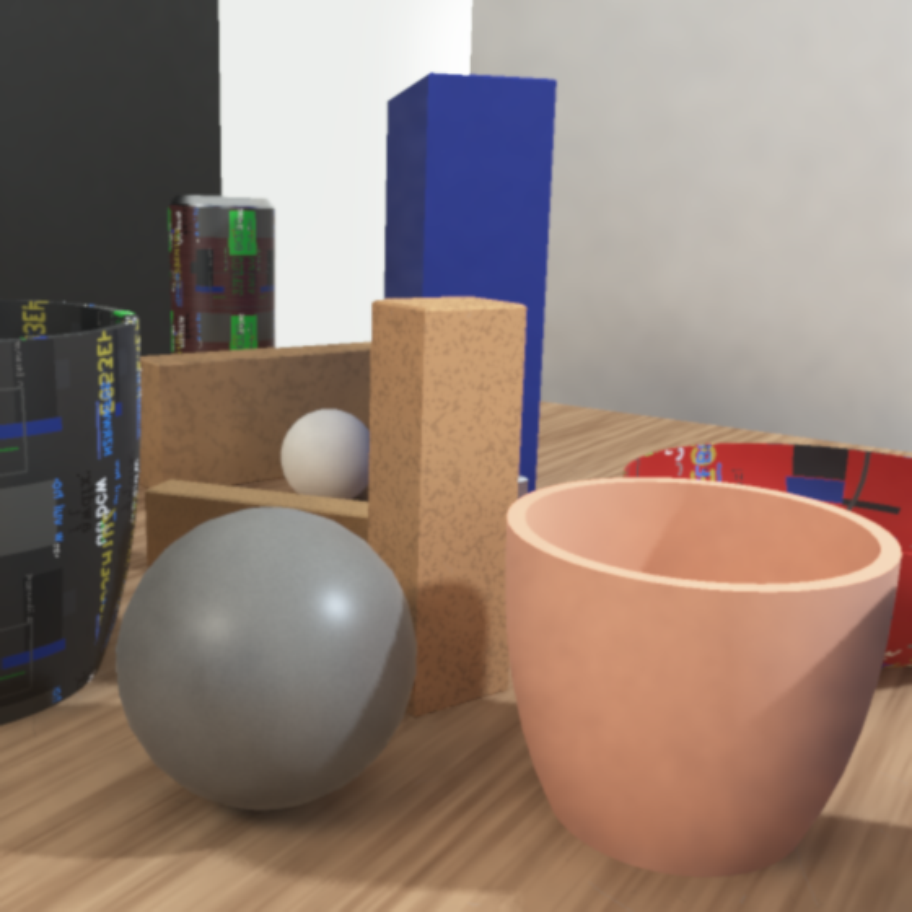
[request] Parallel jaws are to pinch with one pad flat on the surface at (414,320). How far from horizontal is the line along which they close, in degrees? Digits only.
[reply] 0
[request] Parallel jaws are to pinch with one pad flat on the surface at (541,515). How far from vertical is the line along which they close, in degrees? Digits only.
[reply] 90
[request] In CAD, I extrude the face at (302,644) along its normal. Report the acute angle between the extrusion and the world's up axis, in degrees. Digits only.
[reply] 63
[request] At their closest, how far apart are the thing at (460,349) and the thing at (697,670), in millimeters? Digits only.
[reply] 25
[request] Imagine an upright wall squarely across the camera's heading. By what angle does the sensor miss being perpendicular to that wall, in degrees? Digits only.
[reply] 77
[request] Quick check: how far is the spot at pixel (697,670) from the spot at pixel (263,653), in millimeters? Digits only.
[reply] 84
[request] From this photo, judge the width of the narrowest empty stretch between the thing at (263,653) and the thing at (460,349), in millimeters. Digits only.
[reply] 16
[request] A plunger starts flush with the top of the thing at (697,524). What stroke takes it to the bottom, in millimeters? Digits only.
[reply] 65
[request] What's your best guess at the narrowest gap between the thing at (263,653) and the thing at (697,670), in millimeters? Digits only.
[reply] 21
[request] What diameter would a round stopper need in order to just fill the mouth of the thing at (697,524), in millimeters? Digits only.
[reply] 76
